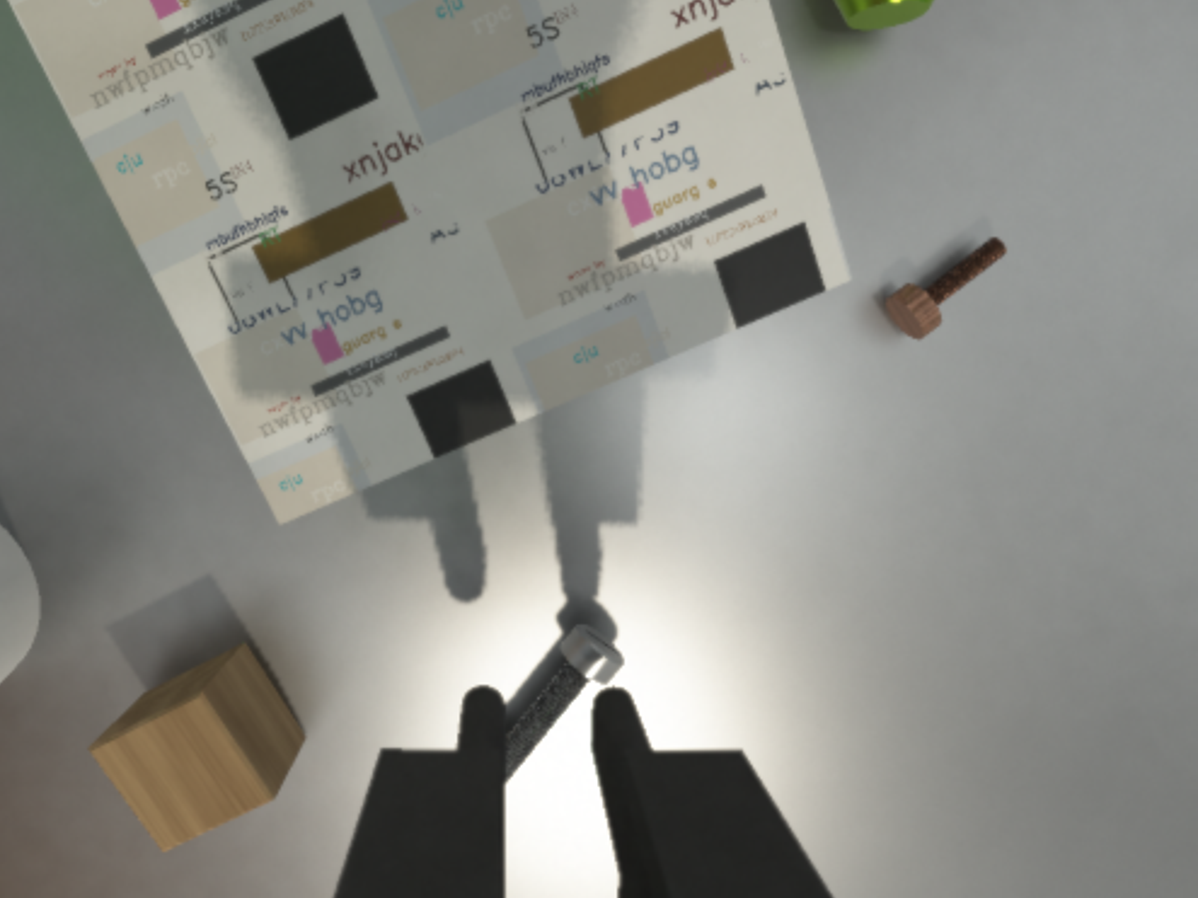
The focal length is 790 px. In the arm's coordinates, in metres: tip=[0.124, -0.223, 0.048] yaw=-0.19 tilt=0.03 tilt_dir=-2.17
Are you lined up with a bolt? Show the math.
Bolt: at (582, 666)
Spot straight below the gripper: (542, 655)
Error right in the image ≈ 0.009 m
Error up in the image ≈ 0.003 m
Image right, in the arm's axes = (cos(yaw), sin(yaw)) = (cos(-0.19), sin(-0.19)) = (0.982, -0.189)
Image up, in the arm's axes = (-sin(yaw), cos(yaw)) = (0.189, 0.982)
Move = error right * image right + error up * image up = 0.009 * (0.982, -0.189) + 0.003 * (0.189, 0.982) = (0.009, 0.001) m
Target = tip + move = (0.124, -0.223) + (0.009, 0.001) = (0.133, -0.222) m
Length of the move = sqrt(0.009^2 + 0.001^2) = 0.009 m
Lined up (within 0.02 m)? 0.009 < 0.02, so yes
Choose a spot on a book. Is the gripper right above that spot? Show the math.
Book: at (419, 131)
Spot straight below the gripper: (542, 655)
Error right in the image ≈ -0.029 m
Error up in the image ≈ 0.120 m
Image right, in the arm's axes = (cos(yaw), sin(yaw)) = (cos(-0.19), sin(-0.19)) = (0.982, -0.189)
Image up, in the arm's axes = (-sin(yaw), cos(yaw)) = (0.189, 0.982)
Move = error right * image right + error up * image up = -0.029 * (0.982, -0.189) + 0.120 * (0.189, 0.982) = (-0.006, 0.123) m
Target = tip + move = (0.124, -0.223) + (-0.006, 0.123) = (0.118, -0.100) m
Length of the move = sqrt((-0.006)^2 + 0.123^2) = 0.123 m
Lined up (within 0.02 m)? 0.123 >= 0.02, so no
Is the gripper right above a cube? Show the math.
Cube: at (202, 749)
Spot straight below the gripper: (542, 655)
Error right in the image ≈ -0.077 m
Error up in the image ≈ -0.012 m
Image right, in the arm's axes = (cos(yaw), sin(yaw)) = (cos(-0.19), sin(-0.19)) = (0.982, -0.189)
Image up, in the arm's axes = (-sin(yaw), cos(yaw)) = (0.189, 0.982)
Move = error right * image right + error up * image up = -0.077 * (0.982, -0.189) + (-0.012) * (0.189, 0.982) = (-0.078, 0.003) m
Target = tip + move = (0.124, -0.223) + (-0.078, 0.003) = (0.046, -0.220) m
Length of the move = sqrt((-0.078)^2 + 0.003^2) = 0.078 m
Lined up (within 0.02 m)? 0.078 >= 0.02, so no
